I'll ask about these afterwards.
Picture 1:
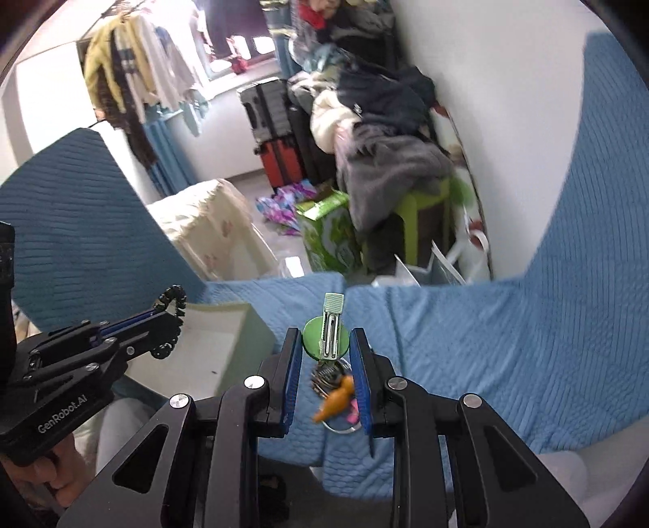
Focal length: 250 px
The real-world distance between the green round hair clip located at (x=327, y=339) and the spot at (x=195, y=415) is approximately 0.071 m.
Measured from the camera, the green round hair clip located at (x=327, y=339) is 0.118 m away.
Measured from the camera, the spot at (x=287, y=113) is 1.267 m away.
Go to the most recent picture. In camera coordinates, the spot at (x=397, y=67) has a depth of 0.928 m.
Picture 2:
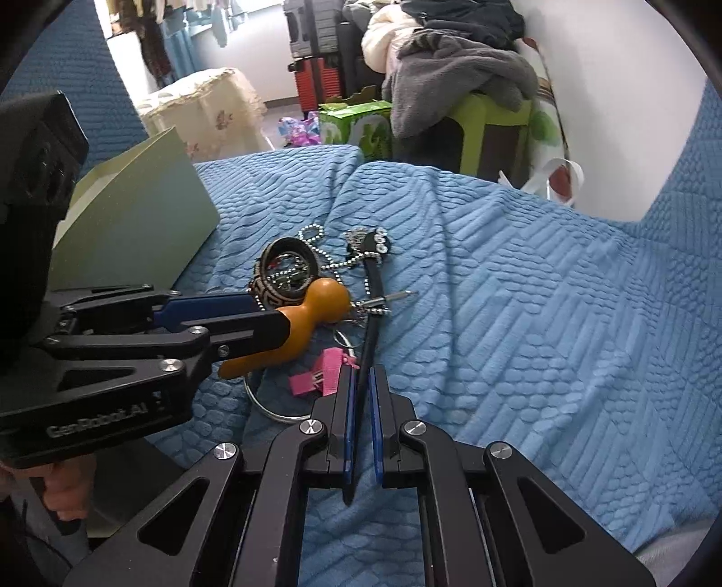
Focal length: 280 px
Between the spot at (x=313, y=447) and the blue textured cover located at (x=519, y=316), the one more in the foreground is the spot at (x=313, y=447).
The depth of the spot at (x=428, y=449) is 0.067 m.
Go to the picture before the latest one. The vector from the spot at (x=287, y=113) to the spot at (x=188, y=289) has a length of 1.232 m.
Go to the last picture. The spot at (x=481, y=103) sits 0.385 m from the camera.
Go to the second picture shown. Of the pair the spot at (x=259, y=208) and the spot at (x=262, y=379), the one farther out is the spot at (x=259, y=208).
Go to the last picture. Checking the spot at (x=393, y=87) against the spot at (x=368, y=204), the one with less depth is the spot at (x=368, y=204).
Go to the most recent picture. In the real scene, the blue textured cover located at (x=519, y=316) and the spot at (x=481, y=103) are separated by 0.458 m, point to point.
